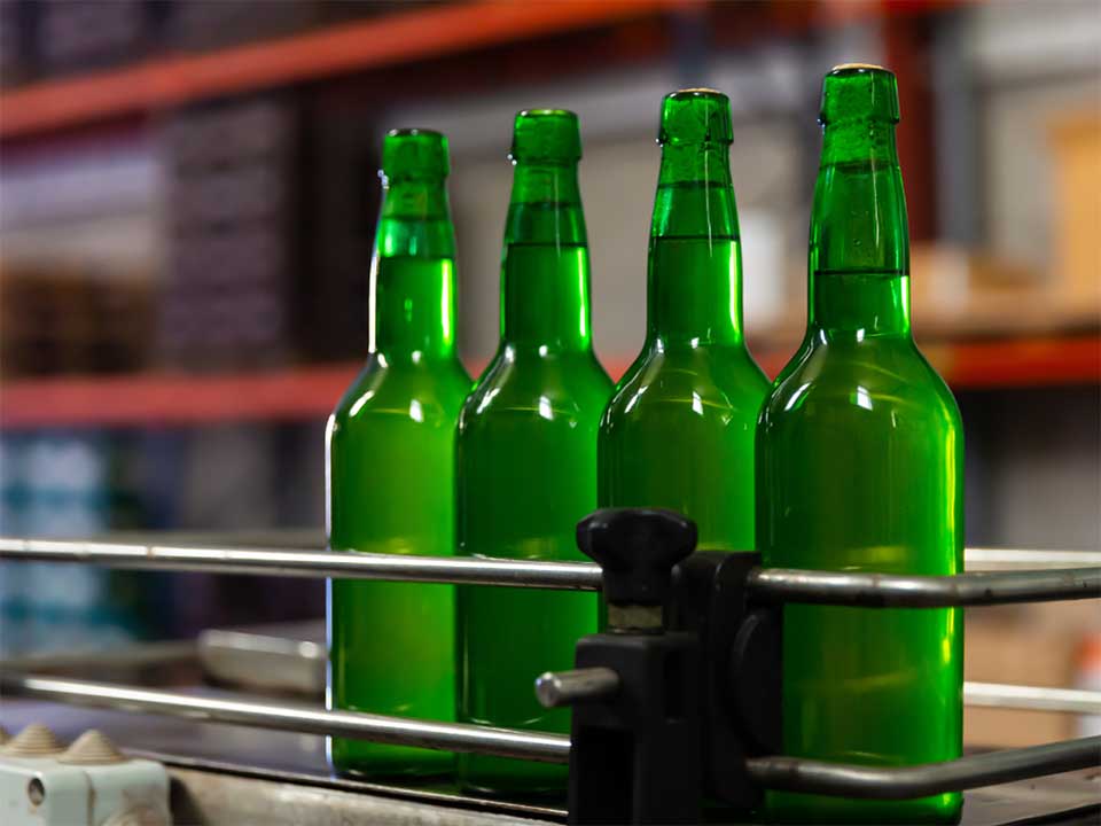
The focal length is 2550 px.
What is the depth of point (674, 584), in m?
0.946
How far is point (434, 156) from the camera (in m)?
1.179
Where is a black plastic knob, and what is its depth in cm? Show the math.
Position in the image: (637, 551)
Opposite edges: (577, 545), (687, 555)
Size in pixels = √((687 − 577)² + (555 − 545)²) = 110 px
Real size ≈ 4.1 cm
Depth = focal length × real size ÷ size in pixels = 2550 × 4.1 ÷ 110 = 95.0 cm
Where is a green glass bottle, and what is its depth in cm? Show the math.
Position in the image: (529, 454)
Opposite edges: (506, 789), (556, 110)
Size in pixels = √((556 − 506)² + (789 − 110)²) = 681 px
Real size ≈ 29.1 cm
Depth = focal length × real size ÷ size in pixels = 2550 × 29.1 ÷ 681 = 109.0 cm
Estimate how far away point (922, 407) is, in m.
0.999
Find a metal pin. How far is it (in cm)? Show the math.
Position in the image: (575, 686)
Opposite edges: (536, 692), (618, 679)
Size in pixels = √((618 − 536)² + (692 − 679)²) = 83 px
Real size ≈ 3.0 cm
Depth = focal length × real size ÷ size in pixels = 2550 × 3.0 ÷ 83 = 92.2 cm
